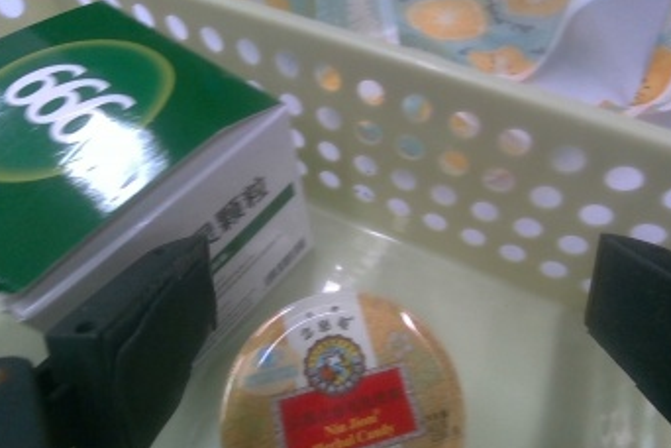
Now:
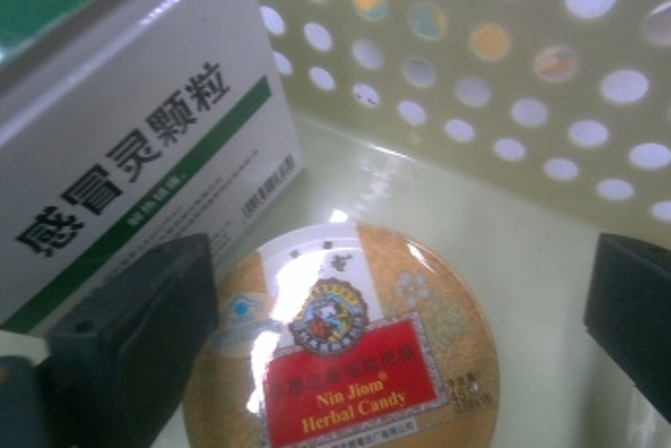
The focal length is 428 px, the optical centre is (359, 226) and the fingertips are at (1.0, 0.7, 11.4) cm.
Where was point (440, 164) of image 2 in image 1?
[420, 246]
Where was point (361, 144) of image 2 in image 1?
[358, 229]
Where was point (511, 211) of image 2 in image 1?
[478, 284]
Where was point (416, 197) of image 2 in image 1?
[401, 272]
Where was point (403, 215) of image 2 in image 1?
[391, 286]
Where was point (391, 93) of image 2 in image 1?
[382, 192]
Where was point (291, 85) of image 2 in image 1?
[306, 183]
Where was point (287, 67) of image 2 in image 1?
[304, 170]
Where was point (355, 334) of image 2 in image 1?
[355, 379]
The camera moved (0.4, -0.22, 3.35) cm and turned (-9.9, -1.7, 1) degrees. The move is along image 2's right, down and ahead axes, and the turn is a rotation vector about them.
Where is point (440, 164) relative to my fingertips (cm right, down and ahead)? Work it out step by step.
Match in image 1: (420, 246)
Lens distortion: small
With the camera's turn undone = (420, 246) rotated by (9.9, 1.7, -1) degrees = (433, 170)
Parallax in x = 433 - 440 = -7 px, too small to triangulate
Depth ≈ 14.0 cm
Right of the camera = (x - centre x) · depth / focal length = (440 - 359) · 14.0 / 428 = 2.6 cm
Down from the camera = (y - centre y) · depth / focal length = (164 - 226) · 14.0 / 428 = -2.0 cm
Offset = (right, down, depth) - fingertips = (2.6, -2.0, 14.0) - (1.0, 0.7, 11.4) = (1.6, -2.7, 2.6) cm
Would the fingertips close on that exact spot? no
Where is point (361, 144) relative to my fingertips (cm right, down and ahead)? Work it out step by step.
Match in image 1: (358, 229)
Lens distortion: small
With the camera's turn undone = (358, 229) rotated by (9.9, 1.7, -1) degrees = (370, 154)
Parallax in y = 154 - 144 = 10 px
Pixels from centre = 154 - 226 = -72 px
Depth = (focal length · move down - pixels from centre · move ahead) / parallax = (428 · (-0.22) - (-72) · 3.35) / 10 = (-94.16 - (-241.2)) / 10 = 147.04 / 10 = 14.7 cm
Right of the camera = (x - centre x) · depth / focal length = (361 - 359) · 14.7 / 428 = 0.1 cm
Down from the camera = (y - centre y) · depth / focal length = (144 - 226) · 14.7 / 428 = -2.8 cm
Offset = (right, down, depth) - fingertips = (0.1, -2.8, 14.7) - (1.0, 0.7, 11.4) = (-0.9, -3.5, 3.3) cm
Would the fingertips close on that exact spot? no
